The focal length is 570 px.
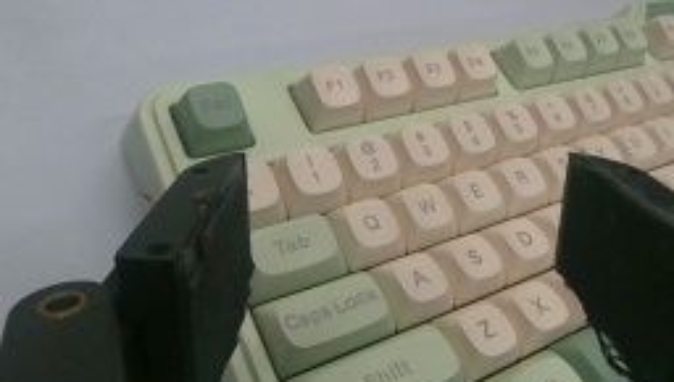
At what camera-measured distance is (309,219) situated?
14.7 cm

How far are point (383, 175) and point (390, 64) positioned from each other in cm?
4.3

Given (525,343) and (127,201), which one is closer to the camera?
(525,343)

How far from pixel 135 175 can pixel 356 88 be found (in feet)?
0.242

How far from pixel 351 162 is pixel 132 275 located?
0.096 m

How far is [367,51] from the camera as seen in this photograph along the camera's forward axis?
0.824 feet

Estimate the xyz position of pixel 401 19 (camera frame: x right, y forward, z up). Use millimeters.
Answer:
(31, 272, 82)

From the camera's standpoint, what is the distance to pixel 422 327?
13.8 cm

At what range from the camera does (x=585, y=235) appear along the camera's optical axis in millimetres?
97

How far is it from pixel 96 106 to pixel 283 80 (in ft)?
0.226

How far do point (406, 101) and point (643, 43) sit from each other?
0.121 metres

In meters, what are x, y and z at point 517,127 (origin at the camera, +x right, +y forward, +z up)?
(0.059, 0.185, 0.021)

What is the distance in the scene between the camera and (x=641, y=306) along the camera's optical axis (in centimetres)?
8.2

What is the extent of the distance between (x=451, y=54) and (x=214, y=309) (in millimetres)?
145

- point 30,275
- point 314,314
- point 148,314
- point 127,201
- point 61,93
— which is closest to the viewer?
point 148,314

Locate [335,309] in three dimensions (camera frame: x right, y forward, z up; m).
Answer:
(0.000, 0.134, -0.028)

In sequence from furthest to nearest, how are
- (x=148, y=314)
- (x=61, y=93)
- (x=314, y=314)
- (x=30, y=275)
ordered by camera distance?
(x=61, y=93) → (x=30, y=275) → (x=314, y=314) → (x=148, y=314)

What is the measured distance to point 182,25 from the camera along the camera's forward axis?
23.4cm

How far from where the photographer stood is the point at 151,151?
156 millimetres

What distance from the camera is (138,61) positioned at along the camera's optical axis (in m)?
0.215

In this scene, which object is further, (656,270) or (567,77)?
(567,77)

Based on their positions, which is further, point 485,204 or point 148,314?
point 485,204

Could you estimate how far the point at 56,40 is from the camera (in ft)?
0.698
